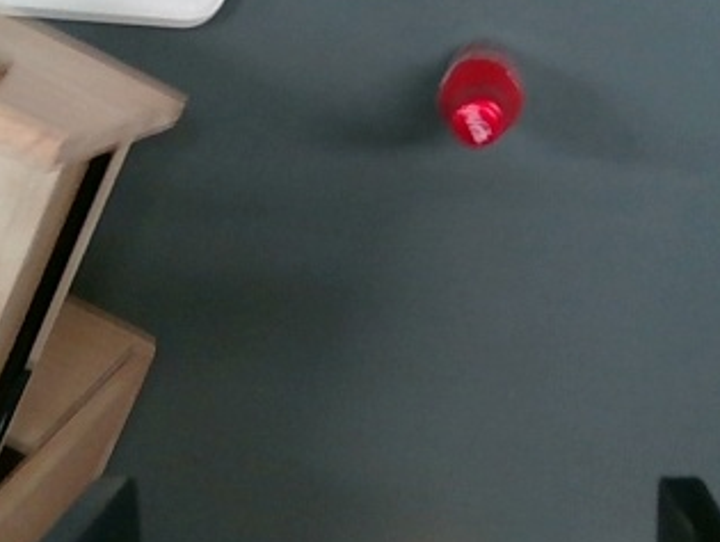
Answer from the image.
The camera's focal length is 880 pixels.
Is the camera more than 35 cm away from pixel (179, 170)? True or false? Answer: True
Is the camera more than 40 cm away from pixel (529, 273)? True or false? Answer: True
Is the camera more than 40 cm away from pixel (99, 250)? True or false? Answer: True
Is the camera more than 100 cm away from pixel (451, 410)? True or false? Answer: False
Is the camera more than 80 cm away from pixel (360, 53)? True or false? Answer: False
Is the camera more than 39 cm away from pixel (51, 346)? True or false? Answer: True
